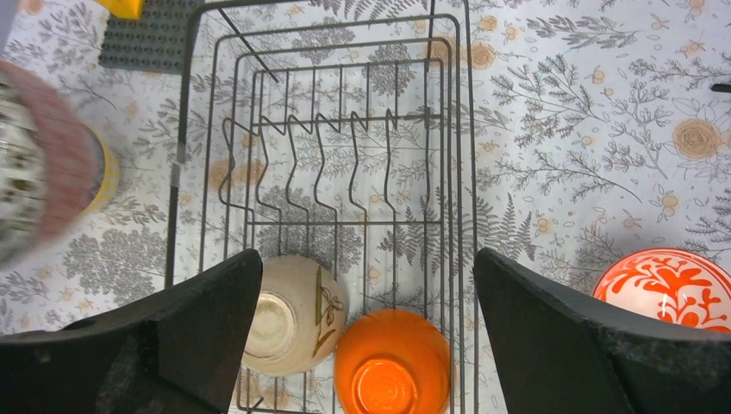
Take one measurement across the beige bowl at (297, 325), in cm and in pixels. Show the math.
Actual size ≈ 10.3 cm
Edge pixels: (286, 375), (311, 261)
Size in the image = √((311 - 286)² + (375 - 261)²) = 117 px
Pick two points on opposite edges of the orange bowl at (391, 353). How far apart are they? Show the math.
Actual size ≈ 10.2 cm
Edge pixels: (334, 361), (449, 361)
Size in the image = 449 - 334 = 115 px
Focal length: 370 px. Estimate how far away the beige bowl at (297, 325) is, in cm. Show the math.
Distance = focal length × actual size / size in the image = 370 × 10.3 / 117 = 32.6 cm
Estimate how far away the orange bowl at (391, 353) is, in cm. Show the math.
Distance = focal length × actual size / size in the image = 370 × 10.2 / 115 = 32.8 cm
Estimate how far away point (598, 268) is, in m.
0.357
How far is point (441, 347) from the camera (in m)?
0.333
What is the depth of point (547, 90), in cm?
38.4
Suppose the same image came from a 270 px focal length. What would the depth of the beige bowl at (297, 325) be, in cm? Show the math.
Distance = focal length × actual size / size in the image = 270 × 10.3 / 117 = 23.8 cm
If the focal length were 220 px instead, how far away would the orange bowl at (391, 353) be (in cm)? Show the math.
Distance = focal length × actual size / size in the image = 220 × 10.2 / 115 = 19.5 cm
